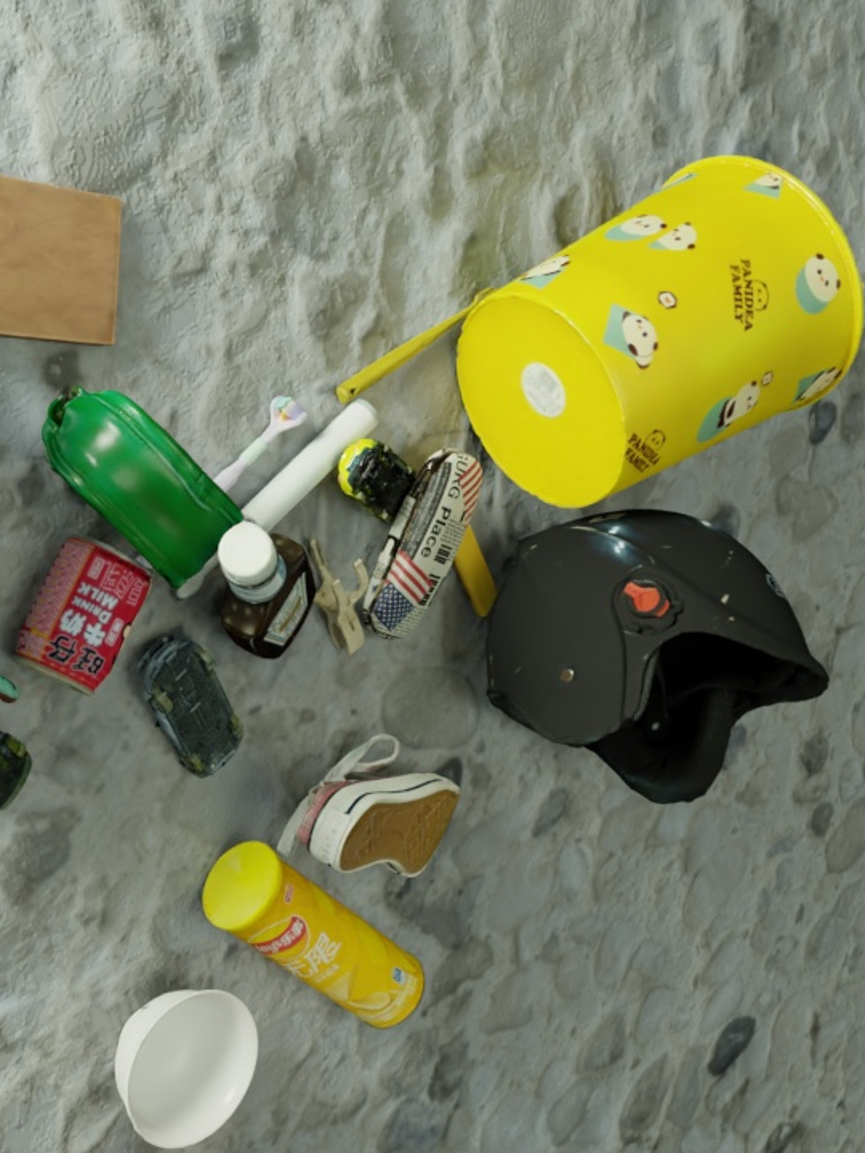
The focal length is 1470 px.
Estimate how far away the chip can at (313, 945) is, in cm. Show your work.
Edges: (212, 865), (421, 1000)
Real size parallel to the image plane ≈ 19.7 cm
Size in pixels = √((421 − 212)² + (1000 − 865)²) = 249 px
Depth = focal length × real size ÷ size in pixels = 1470 × 19.7 ÷ 249 = 116.3 cm
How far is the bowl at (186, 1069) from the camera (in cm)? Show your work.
Edges: (186, 990), (186, 1148)
Real size parallel to the image plane ≈ 11.7 cm
Size in pixels = 1148 − 990 = 158 px
Depth = focal length × real size ÷ size in pixels = 1470 × 11.7 ÷ 158 = 108.9 cm
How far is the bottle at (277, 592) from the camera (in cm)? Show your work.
Edges: (259, 527), (260, 658)
Real size parallel to the image plane ≈ 9.1 cm
Size in pixels = √((260 − 259)² + (658 − 527)²) = 131 px
Depth = focal length × real size ÷ size in pixels = 1470 × 9.1 ÷ 131 = 102.1 cm
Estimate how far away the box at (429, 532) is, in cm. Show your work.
Edges: (464, 451), (383, 636)
Real size parallel to the image plane ≈ 16.2 cm
Size in pixels = √((464 − 383)² + (636 − 451)²) = 202 px
Depth = focal length × real size ÷ size in pixels = 1470 × 16.2 ÷ 202 = 117.9 cm
